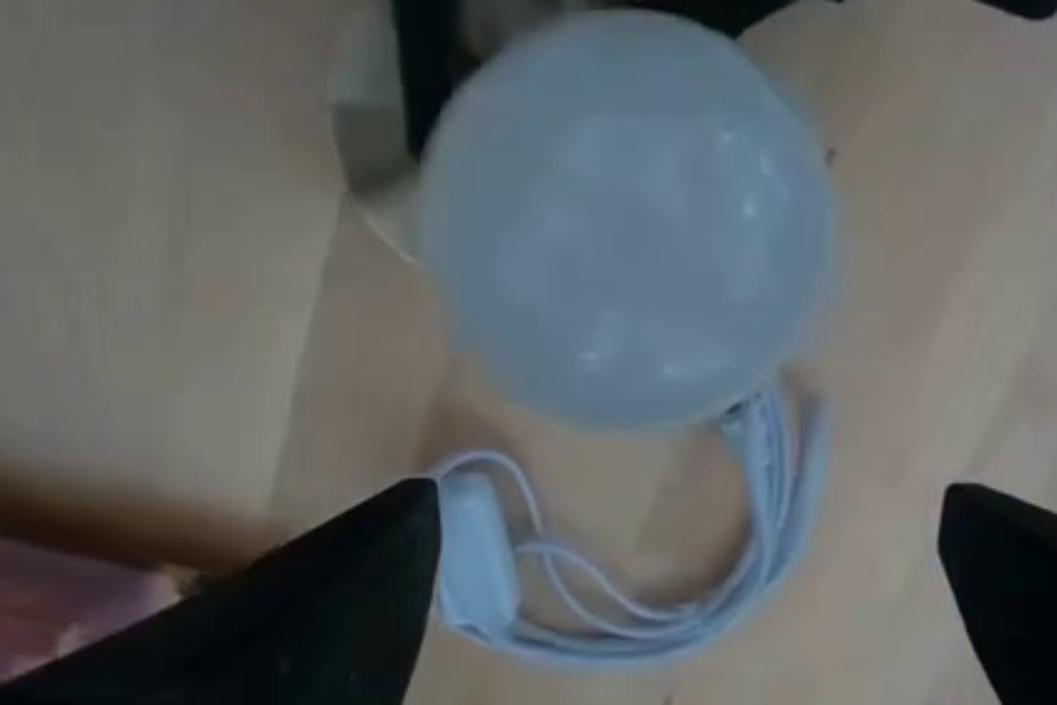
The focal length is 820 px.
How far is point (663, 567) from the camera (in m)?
0.314
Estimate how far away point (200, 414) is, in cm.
25.0
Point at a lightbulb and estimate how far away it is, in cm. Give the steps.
Pixel: (632, 210)
Endpoints: (627, 11), (627, 426)
Apparent size = 426 - 11 = 415 px
Physical size ≈ 6.0 cm
Depth = focal length × physical size / apparent size = 820 × 6.0 / 415 = 11.9 cm
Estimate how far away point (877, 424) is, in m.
0.314
